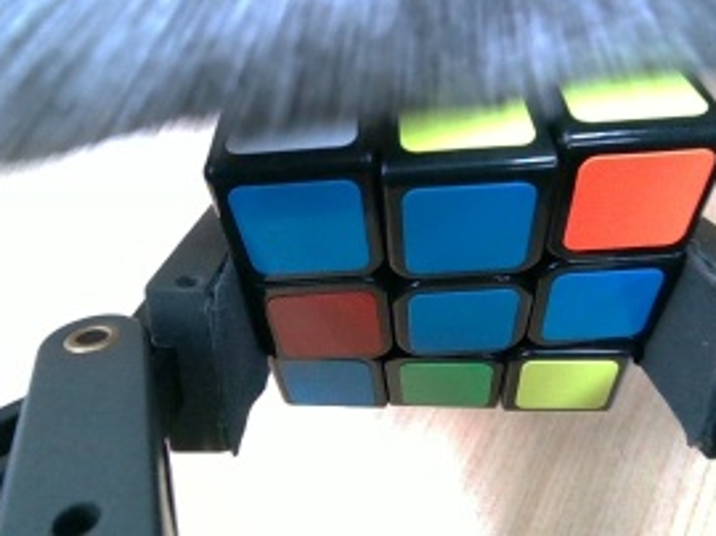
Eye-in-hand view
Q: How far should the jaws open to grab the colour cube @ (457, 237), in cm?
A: 5.9 cm
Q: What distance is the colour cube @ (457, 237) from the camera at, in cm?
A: 7.3 cm
